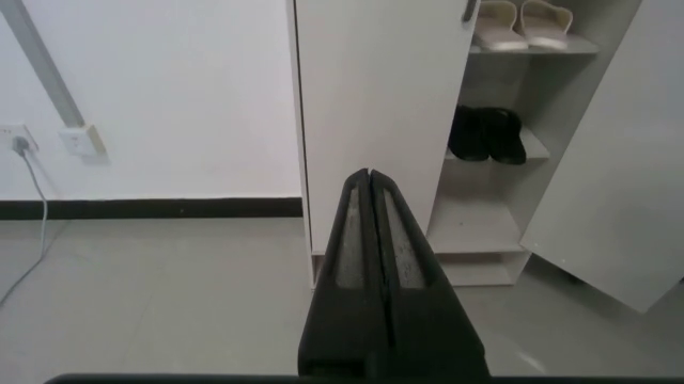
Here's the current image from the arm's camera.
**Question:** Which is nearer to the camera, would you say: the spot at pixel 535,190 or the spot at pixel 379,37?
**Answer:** the spot at pixel 379,37

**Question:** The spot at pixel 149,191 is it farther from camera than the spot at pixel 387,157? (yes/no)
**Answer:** yes

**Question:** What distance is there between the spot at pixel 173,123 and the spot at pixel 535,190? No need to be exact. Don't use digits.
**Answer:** thirty-one inches

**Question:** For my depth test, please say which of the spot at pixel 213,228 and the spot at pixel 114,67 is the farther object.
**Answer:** the spot at pixel 213,228

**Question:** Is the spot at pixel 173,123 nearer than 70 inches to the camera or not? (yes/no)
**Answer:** yes

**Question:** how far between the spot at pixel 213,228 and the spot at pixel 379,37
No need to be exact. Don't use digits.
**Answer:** twenty-seven inches

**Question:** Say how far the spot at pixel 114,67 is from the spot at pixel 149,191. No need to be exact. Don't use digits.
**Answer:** twelve inches

